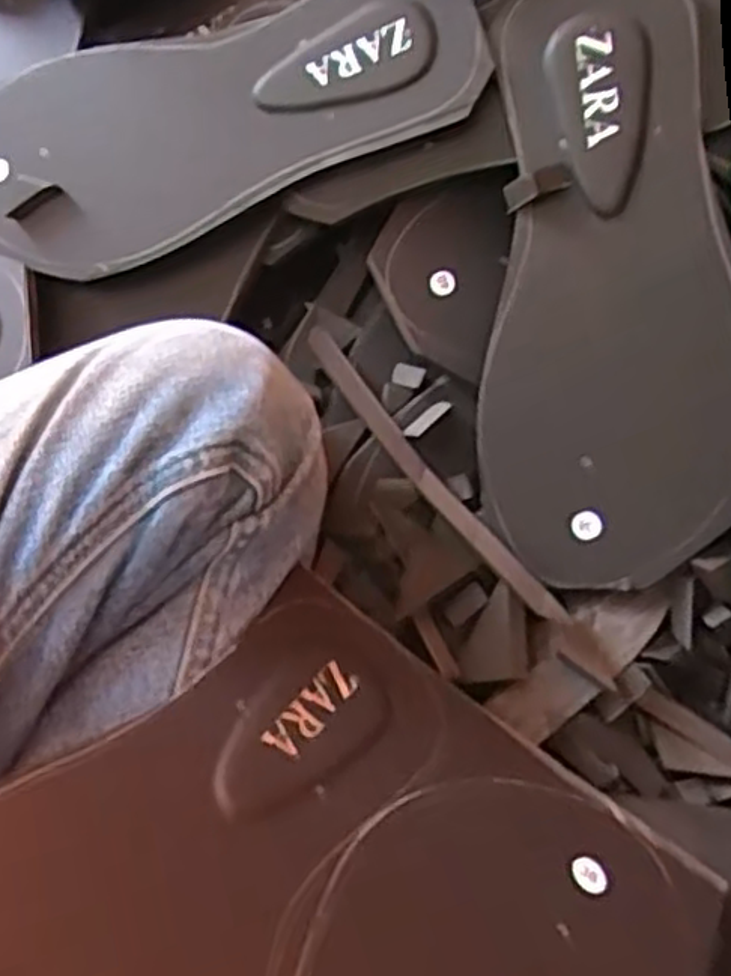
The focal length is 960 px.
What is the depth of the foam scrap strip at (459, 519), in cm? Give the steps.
Endpoints: (306, 337), (617, 690)
Real size ≈ 19.6 cm
Apparent size = √((617 − 306)² + (690 − 337)²) = 470 px
Distance = focal length × real size / apparent size = 960 × 19.6 / 470 = 40.0 cm
